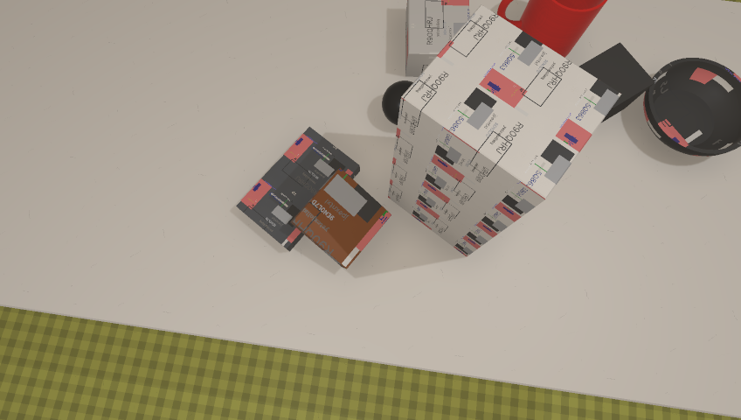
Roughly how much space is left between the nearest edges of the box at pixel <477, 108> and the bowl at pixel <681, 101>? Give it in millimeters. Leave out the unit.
181
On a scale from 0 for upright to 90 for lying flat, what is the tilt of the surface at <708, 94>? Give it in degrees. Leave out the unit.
48
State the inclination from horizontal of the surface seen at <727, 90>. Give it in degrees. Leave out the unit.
65
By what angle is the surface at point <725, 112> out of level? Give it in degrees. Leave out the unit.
47
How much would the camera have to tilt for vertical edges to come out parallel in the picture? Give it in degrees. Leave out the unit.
75
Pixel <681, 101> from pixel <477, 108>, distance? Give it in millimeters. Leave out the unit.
421
